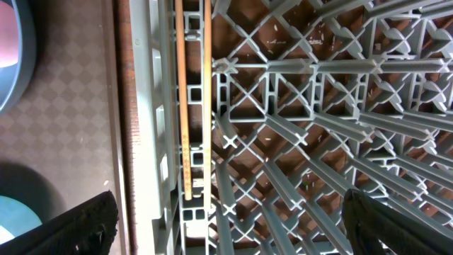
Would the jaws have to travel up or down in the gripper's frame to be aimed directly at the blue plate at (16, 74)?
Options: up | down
up
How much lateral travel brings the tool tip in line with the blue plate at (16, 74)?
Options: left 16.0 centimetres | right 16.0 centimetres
left 16.0 centimetres
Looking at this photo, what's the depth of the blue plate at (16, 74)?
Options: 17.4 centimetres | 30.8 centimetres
17.4 centimetres
